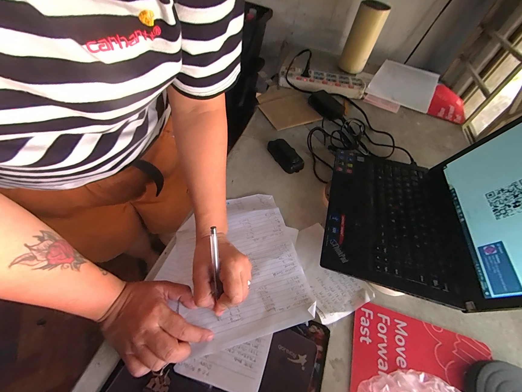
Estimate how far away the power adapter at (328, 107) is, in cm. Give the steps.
Edges: (312, 93), (341, 118)
Physical size ~ 11.9 cm
Size in pixels = sqrt((341 - 312)**2 + (118 - 93)**2) = 38 px
Focal length ~ 220 px
Depth = focal length * physical size / size in pixels = 220 * 11.9 / 38 = 68.9 cm
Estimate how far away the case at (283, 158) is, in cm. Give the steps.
Edges: (270, 140), (298, 172)
Physical size ~ 10.3 cm
Size in pixels = sqrt((298 - 270)**2 + (172 - 140)**2) = 43 px
Depth = focal length * physical size / size in pixels = 220 * 10.3 / 43 = 52.7 cm
